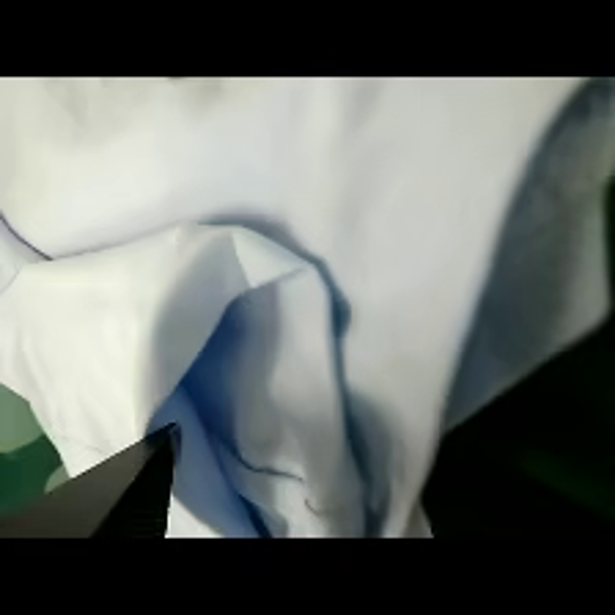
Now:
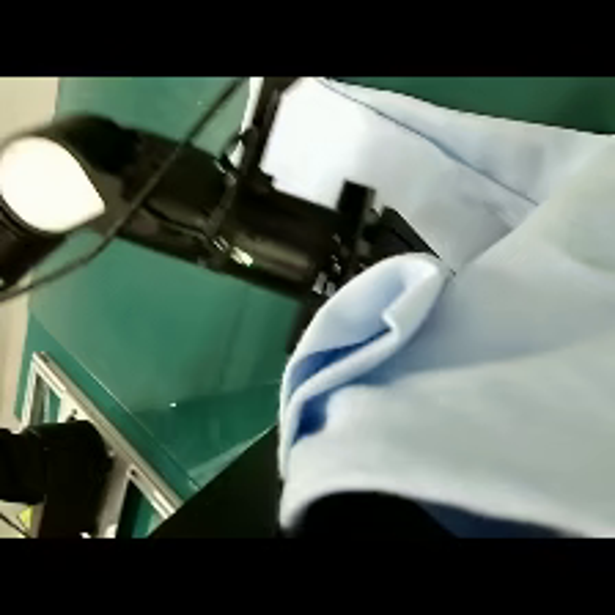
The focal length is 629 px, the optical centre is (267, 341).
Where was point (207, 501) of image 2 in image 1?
on the gripper
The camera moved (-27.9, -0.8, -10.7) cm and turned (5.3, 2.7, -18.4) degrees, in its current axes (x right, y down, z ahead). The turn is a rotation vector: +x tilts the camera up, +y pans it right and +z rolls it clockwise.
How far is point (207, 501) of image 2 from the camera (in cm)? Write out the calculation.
In image 1: it moves with the camera, so can't triangulate
Depth ≈ 11.9 cm
